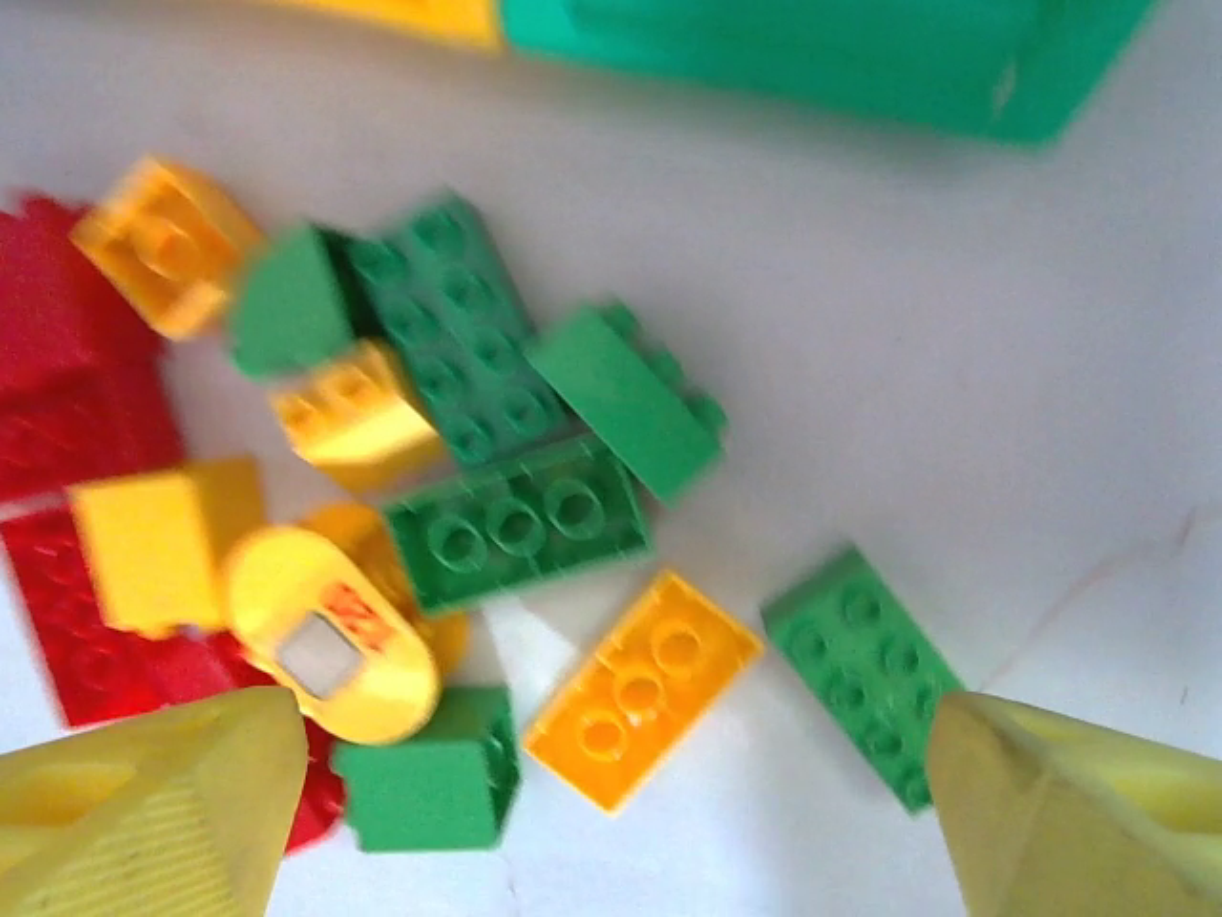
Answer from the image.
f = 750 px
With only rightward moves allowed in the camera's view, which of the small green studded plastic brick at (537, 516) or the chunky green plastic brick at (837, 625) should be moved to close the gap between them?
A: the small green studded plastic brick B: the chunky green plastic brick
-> A
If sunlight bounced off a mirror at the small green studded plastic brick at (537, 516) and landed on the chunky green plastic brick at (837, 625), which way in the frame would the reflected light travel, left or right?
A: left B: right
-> B
